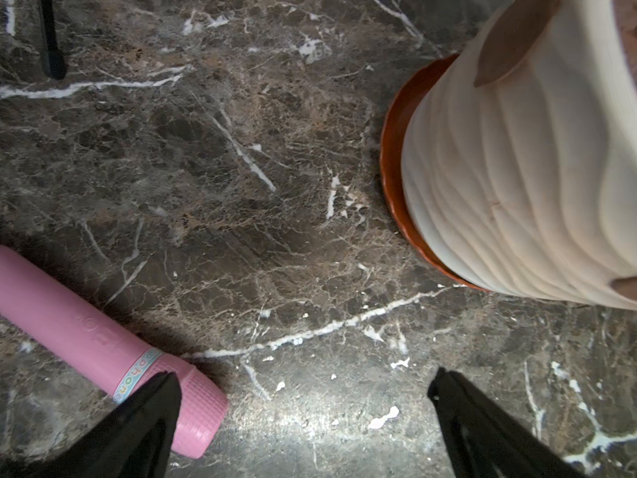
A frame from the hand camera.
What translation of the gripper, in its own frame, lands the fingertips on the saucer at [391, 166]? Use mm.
Right: 77 millimeters; up: 28 millimeters; forward: 179 millimeters.

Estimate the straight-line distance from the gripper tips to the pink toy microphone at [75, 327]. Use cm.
17.7 centimeters.

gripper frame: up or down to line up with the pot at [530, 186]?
Up.

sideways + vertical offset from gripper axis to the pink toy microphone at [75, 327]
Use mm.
Left: 155 millimeters; down: 47 millimeters.

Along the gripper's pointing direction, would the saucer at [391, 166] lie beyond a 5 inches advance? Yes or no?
Yes.

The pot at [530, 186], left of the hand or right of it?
Right.

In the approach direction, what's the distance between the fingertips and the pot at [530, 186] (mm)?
56 millimeters.

